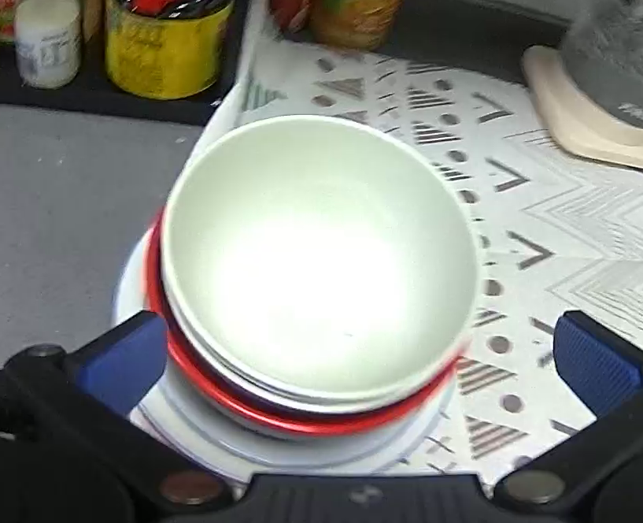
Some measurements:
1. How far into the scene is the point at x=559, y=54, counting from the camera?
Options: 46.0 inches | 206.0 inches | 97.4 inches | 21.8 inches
21.8 inches
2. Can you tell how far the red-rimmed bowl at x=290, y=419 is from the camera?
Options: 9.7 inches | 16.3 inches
9.7 inches
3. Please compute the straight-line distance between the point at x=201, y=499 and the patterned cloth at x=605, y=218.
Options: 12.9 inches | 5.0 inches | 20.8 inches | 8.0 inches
20.8 inches
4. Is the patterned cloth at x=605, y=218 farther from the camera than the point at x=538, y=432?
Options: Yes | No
Yes
